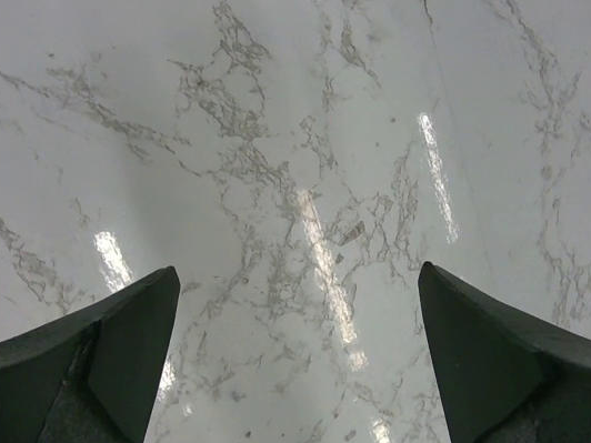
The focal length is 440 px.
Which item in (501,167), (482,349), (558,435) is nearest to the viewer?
(558,435)

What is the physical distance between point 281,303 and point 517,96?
0.263 metres

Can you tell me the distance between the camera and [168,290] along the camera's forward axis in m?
0.140

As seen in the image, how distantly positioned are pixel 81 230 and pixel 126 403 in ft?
0.662

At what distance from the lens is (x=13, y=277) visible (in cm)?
27.1

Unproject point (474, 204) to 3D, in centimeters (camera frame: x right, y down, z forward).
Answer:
(15.1, -1.4, 36.4)

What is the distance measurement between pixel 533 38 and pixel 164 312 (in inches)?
14.97

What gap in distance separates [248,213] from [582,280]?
1.087ft

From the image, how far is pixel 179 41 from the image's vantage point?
0.931 feet

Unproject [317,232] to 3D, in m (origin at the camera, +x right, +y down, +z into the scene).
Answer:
(0.016, 0.008, 0.326)

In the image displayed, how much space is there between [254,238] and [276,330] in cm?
7.2

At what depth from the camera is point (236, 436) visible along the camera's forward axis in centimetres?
32.6

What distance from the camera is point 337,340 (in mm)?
341

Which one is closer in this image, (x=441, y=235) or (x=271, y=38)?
(x=271, y=38)

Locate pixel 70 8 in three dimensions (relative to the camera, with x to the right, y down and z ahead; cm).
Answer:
(-13.7, -13.0, 26.4)

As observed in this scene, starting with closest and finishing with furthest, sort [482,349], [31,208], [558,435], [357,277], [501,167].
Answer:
[558,435] < [482,349] < [31,208] < [357,277] < [501,167]

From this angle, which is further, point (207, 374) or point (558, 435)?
point (207, 374)

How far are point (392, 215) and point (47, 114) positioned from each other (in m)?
0.249

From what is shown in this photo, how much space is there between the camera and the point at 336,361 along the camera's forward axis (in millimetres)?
343

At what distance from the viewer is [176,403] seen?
1.016 feet

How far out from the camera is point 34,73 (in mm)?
262

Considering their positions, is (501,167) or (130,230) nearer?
(130,230)

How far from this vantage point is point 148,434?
1.005 ft
